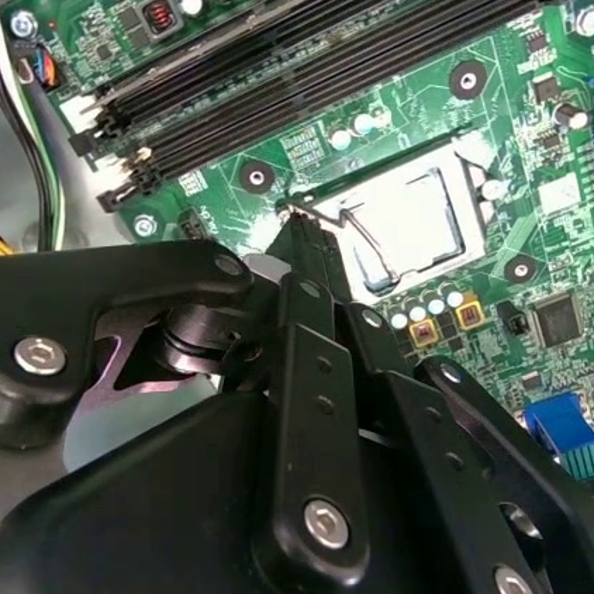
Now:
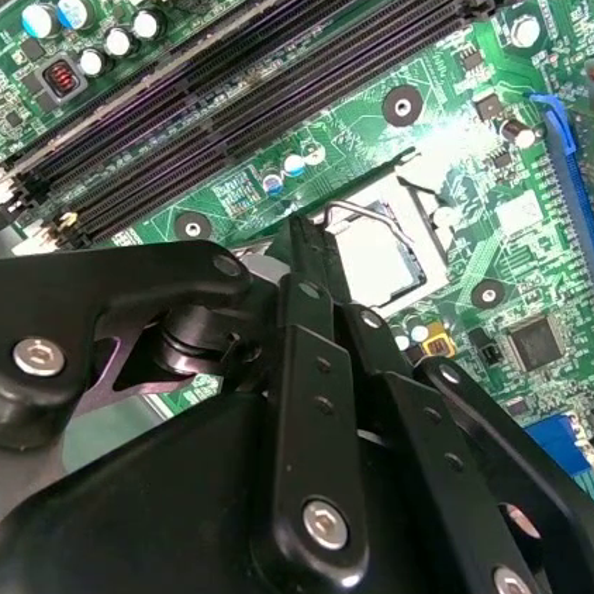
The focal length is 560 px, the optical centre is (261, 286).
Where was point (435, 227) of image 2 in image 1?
[482, 199]
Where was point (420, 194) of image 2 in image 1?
[470, 168]
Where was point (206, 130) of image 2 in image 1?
[284, 82]
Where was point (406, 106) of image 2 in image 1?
[471, 80]
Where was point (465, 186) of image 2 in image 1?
[513, 163]
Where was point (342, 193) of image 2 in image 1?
[400, 158]
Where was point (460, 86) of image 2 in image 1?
[523, 67]
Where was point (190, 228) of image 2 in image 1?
[254, 177]
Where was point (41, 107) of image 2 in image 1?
[132, 43]
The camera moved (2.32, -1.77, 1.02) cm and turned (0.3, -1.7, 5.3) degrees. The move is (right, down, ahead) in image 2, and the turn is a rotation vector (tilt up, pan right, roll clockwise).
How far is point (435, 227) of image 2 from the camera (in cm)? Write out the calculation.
Match in image 1: (482, 199)
Lens distortion: small
With the camera's turn undone = (482, 199) rotated by (-0.3, 1.7, -5.3) degrees = (492, 180)
Parallax in x = 492 - 435 = 57 px
Pixels from centre = 492 - 261 = 231 px
Depth = (focal length * move right - pixels from centre * move ahead) / parallax = (560 * 2.32 - 231 * 1.02) / 57 = (1299.2 - 235.62) / 57 = 1063.58 / 57 = 18.7 cm
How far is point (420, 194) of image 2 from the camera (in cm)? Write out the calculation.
Match in image 1: (470, 168)
Lens distortion: small
With the camera's turn undone = (470, 168) rotated by (-0.3, 1.7, -5.3) degrees = (477, 150)
Parallax in x = 477 - 420 = 57 px
Pixels from centre = 477 - 261 = 216 px
Depth = (focal length * move right - pixels from centre * move ahead) / parallax = (560 * 2.32 - 216 * 1.02) / 57 = (1299.2 - 220.32) / 57 = 1078.88 / 57 = 18.9 cm
